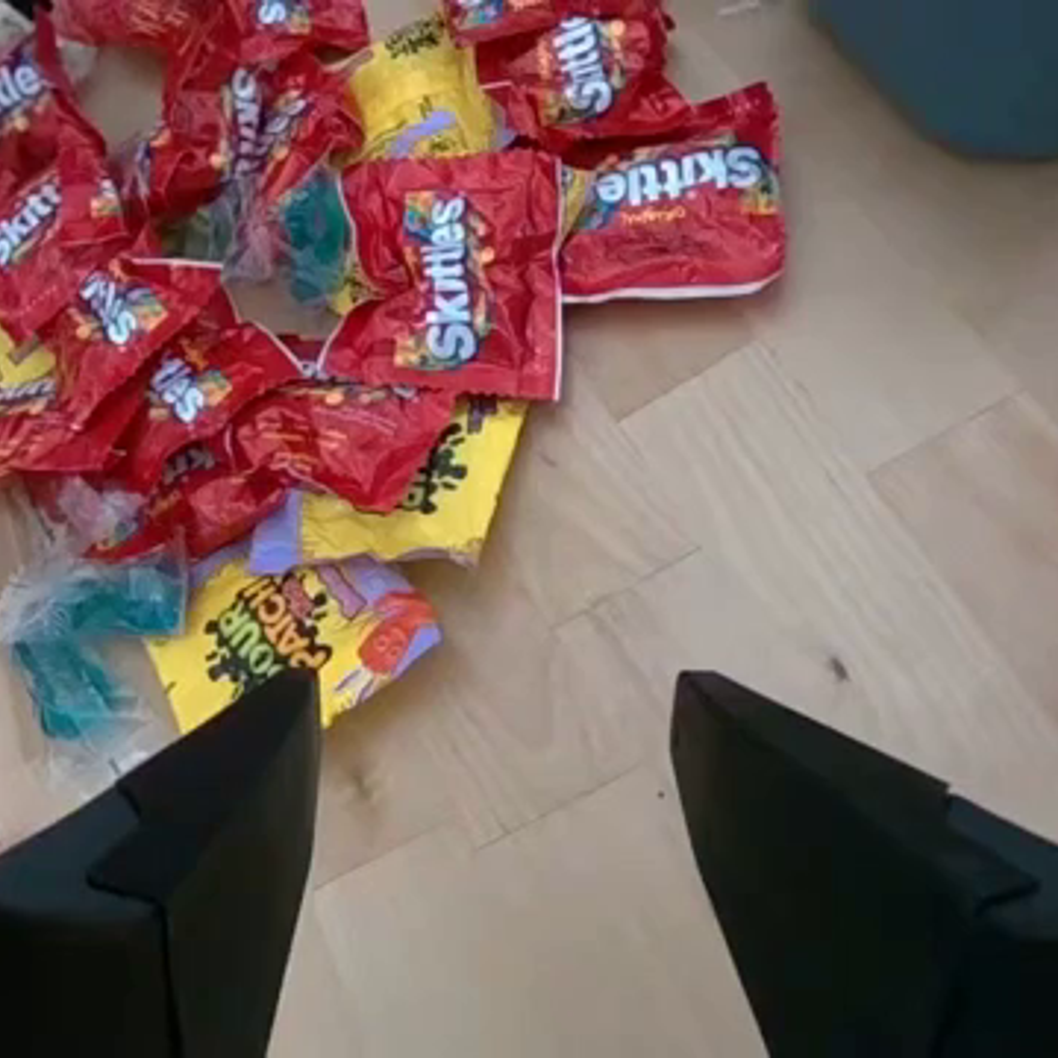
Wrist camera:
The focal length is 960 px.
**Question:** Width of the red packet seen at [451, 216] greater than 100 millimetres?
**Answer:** no

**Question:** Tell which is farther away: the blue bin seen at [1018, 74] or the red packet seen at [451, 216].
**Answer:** the red packet

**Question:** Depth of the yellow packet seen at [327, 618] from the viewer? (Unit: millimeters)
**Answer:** 271 millimetres

